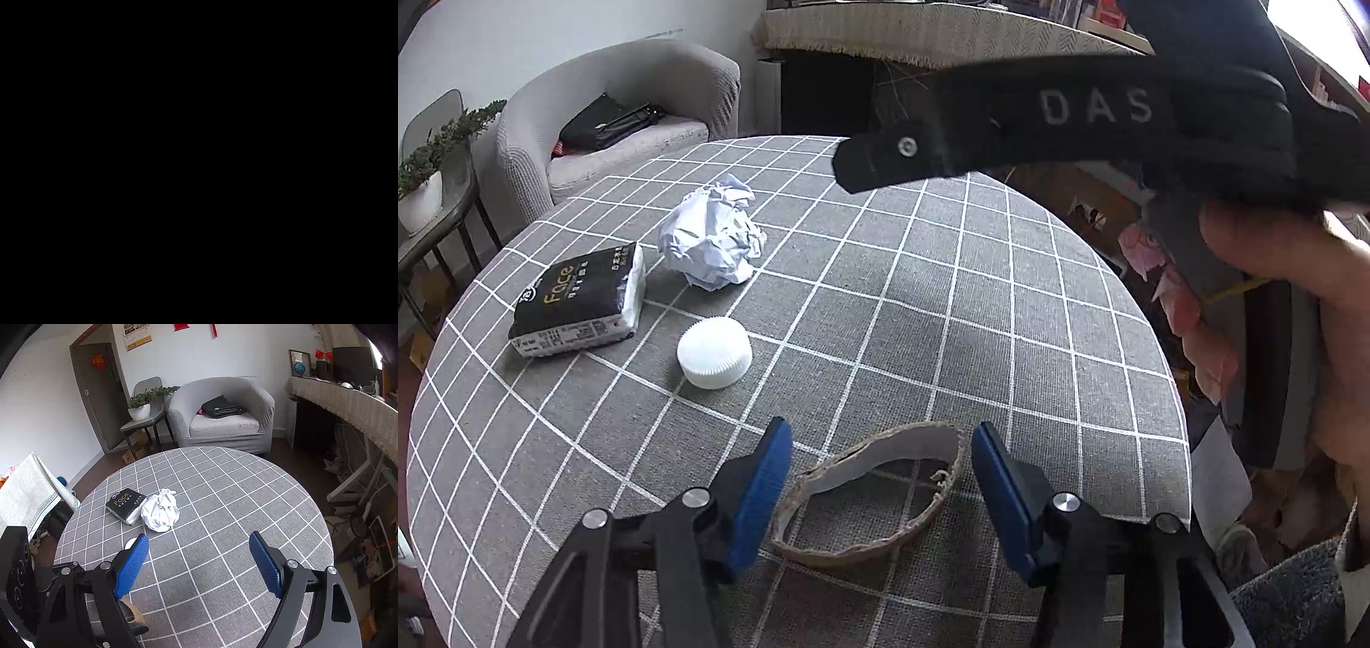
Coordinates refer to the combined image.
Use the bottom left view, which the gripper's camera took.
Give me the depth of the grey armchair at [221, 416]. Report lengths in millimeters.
Approx. 1022 millimeters.
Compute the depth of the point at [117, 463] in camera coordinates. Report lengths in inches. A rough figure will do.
Approx. 67 inches.
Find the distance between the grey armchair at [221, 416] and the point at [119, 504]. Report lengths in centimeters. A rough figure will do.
Approx. 103 centimeters.
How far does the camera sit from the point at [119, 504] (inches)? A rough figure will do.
Approx. 9 inches.
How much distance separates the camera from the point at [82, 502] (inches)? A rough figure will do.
Approx. 12 inches.
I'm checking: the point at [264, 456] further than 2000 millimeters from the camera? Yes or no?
No.
